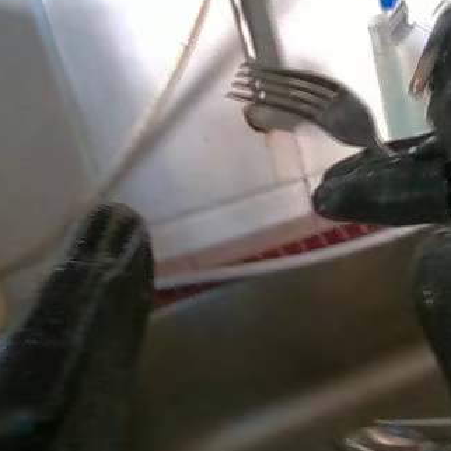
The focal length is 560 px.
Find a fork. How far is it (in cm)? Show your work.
Pixel: (310, 95)
Edges: (312, 120), (329, 78)
Apparent size = sqrt((329 - 312)**2 + (120 - 78)**2) = 45 px
True size ~ 3.8 cm
Depth = focal length * true size / apparent size = 560 * 3.8 / 45 = 47.3 cm
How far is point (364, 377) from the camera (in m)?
0.507
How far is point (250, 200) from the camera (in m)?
0.558
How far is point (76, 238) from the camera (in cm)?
8.4
